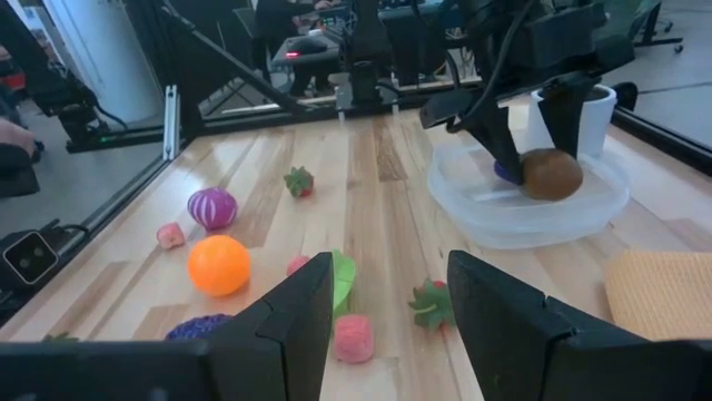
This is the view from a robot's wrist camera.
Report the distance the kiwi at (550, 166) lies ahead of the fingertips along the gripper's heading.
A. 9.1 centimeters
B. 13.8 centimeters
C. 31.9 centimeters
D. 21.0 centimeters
D.
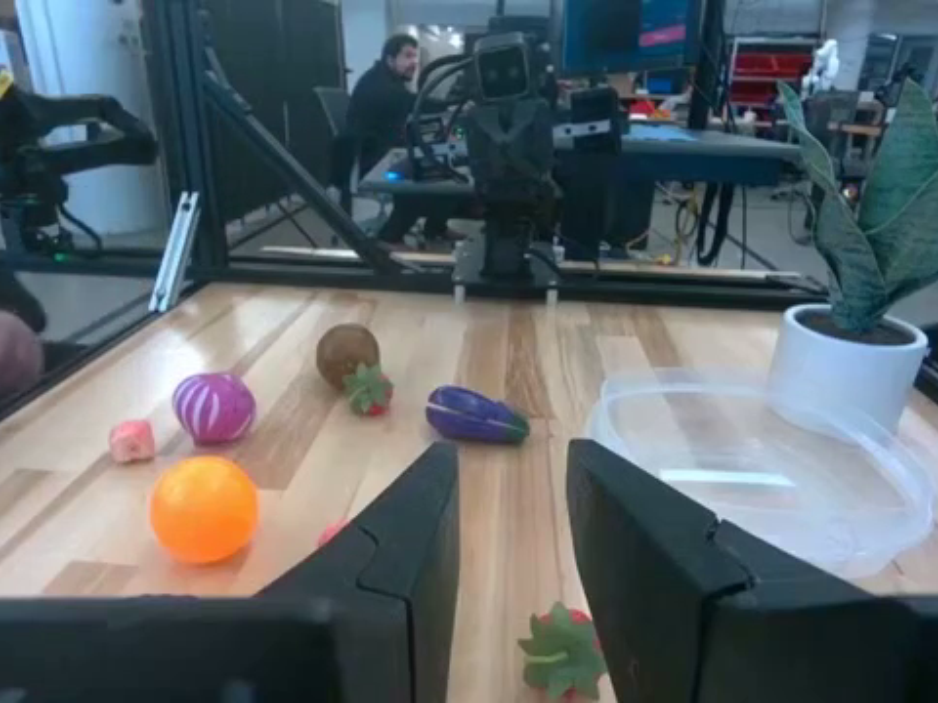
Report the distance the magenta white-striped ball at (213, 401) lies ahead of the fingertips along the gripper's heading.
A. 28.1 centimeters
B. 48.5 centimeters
A.
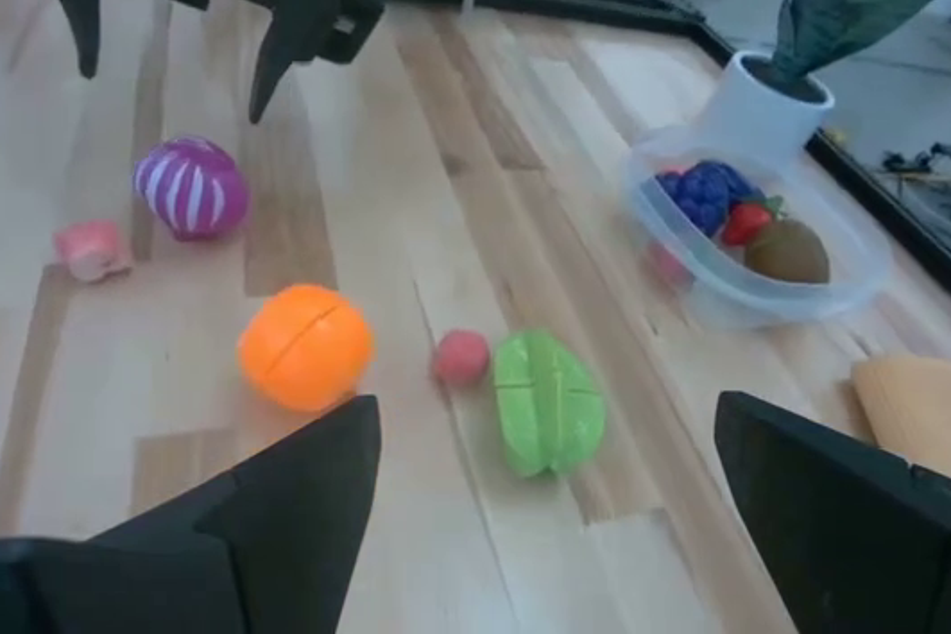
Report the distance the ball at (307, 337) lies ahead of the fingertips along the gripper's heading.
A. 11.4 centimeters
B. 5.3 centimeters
A.
